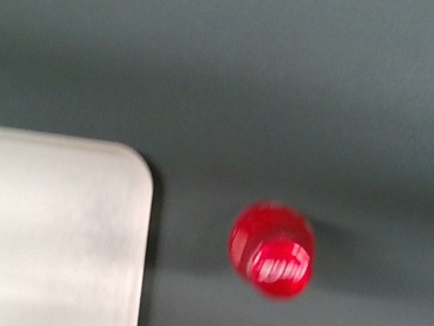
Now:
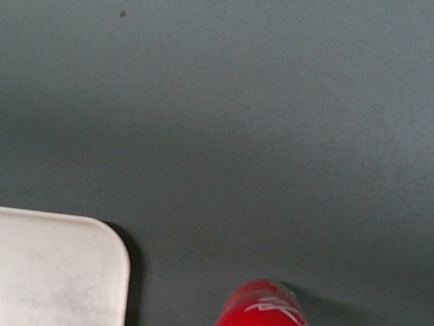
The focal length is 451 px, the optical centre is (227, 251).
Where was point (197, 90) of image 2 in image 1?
[212, 37]
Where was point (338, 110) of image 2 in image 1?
[332, 58]
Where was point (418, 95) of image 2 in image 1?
[400, 46]
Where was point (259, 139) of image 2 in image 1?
[265, 81]
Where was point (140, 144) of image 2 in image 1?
[162, 83]
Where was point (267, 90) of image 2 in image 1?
[273, 38]
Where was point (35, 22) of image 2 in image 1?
out of view
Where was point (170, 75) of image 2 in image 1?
[189, 22]
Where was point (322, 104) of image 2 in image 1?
[319, 52]
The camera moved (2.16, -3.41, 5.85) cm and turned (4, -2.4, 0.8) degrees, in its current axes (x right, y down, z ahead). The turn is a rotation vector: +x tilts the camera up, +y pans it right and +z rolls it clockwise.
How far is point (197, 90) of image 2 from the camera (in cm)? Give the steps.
In image 1: (212, 37)
Lens distortion: small
Without the rotation = (212, 37) rotated by (-4, 2.4, -0.8) degrees = (228, 75)
Disparity in x = 228 − 197 = 31 px
Pixels from centre = 228 − 227 = 1 px
Depth = (focal length × move right − pixels from centre × move ahead) / disparity = (451 × 2.16 − 1 × 5.85) / 31 = (974.16 − 5.85) / 31 = 968.31 / 31 = 31.2 cm
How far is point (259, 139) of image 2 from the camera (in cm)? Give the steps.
In image 1: (265, 81)
Lens distortion: small
Without the rotation = (265, 81) rotated by (-4, 2.4, -0.8) degrees = (281, 115)
Disparity in y = 115 − 139 = -24 px
Pixels from centre = 115 − 251 = -136 px
Depth = (focal length × move down − pixels from centre × move ahead) / disparity = (451 × (-3.41) − (-136) × 5.85) / (-24) = (-1537.91 − (-795.6)) / (-24) = -742.31 / (-24) = 30.9 cm
